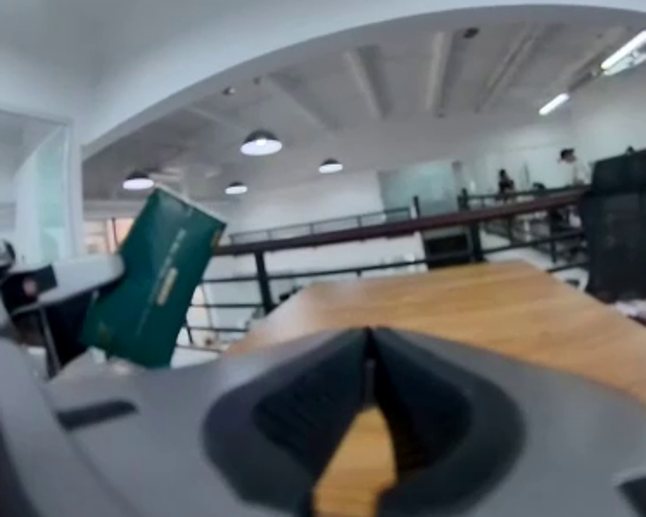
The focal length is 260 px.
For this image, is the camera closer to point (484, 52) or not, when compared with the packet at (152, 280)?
No
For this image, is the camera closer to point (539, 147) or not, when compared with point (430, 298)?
No
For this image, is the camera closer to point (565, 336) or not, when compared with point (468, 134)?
Yes
